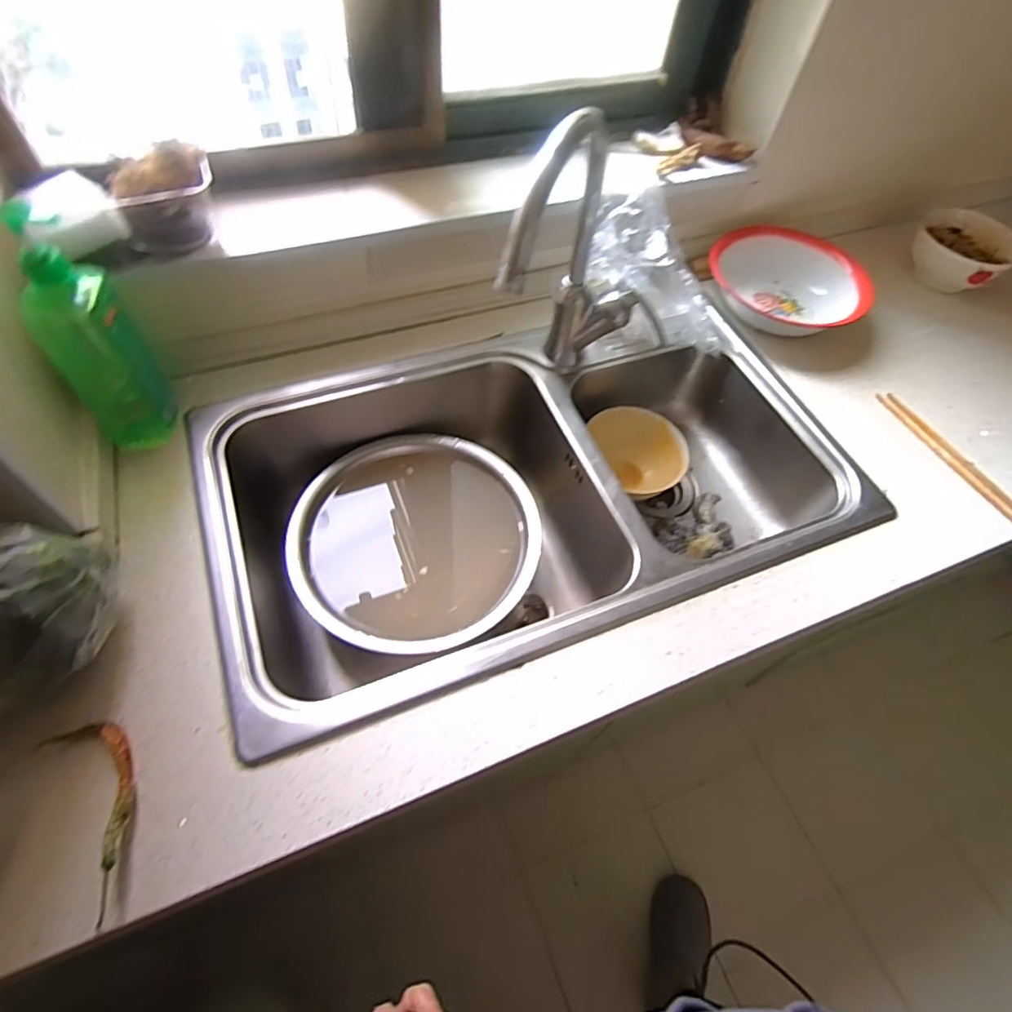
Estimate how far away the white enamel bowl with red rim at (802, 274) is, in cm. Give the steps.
Opposite edges: (708, 261), (875, 298)
Real size ≈ 26.8 cm
Size in pixels = sqrt((875 - 708)^2 + (298 - 261)^2) = 171 px
Focal length ≈ 580 px
Distance from the camera = focal length * real size / size in pixels = 580 * 26.8 / 171 = 90.9 cm
